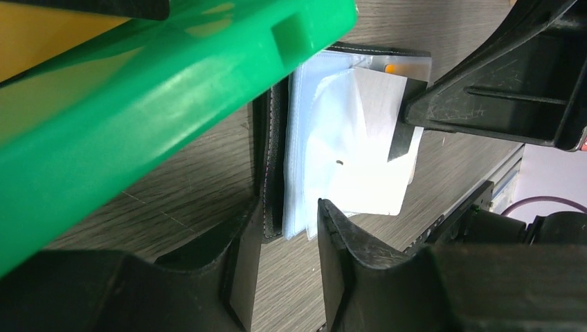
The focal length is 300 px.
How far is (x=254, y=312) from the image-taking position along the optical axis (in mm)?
171

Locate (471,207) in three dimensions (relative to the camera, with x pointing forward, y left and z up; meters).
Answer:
(0.388, -0.233, -0.052)

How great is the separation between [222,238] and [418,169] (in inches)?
9.07

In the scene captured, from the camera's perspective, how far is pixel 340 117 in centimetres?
16.3

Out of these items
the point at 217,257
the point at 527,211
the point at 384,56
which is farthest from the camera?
the point at 527,211

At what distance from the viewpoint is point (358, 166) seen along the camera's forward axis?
0.178 metres

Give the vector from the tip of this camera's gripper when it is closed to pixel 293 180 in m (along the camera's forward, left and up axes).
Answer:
(0.003, -0.003, 0.012)

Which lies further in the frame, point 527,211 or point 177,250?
point 527,211

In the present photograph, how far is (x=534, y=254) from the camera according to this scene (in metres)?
0.034

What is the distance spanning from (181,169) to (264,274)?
8.3 cm

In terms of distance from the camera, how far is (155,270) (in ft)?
0.139

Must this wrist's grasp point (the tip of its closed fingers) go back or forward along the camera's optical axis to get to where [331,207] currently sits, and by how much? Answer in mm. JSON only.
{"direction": "back", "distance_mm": 24}

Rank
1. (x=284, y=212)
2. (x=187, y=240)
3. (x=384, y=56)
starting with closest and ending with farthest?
(x=187, y=240) → (x=284, y=212) → (x=384, y=56)

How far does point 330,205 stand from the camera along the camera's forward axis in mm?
127

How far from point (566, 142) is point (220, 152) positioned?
0.586 ft

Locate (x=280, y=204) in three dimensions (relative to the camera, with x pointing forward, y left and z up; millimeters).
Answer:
(158, 7, -19)

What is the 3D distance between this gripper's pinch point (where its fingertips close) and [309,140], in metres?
0.034

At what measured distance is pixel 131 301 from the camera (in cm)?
3.7

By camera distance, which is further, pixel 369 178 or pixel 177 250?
pixel 369 178

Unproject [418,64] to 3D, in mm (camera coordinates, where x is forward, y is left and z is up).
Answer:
(203, -85, 70)

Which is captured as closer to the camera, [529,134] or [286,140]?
[286,140]

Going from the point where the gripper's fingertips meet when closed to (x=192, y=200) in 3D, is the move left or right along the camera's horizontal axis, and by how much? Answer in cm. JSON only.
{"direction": "left", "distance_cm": 4.1}

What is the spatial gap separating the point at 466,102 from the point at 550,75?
0.145ft

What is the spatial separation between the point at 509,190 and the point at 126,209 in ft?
2.126

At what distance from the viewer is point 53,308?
0.100ft

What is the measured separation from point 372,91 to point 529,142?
0.299 feet

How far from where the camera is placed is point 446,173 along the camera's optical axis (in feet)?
1.073
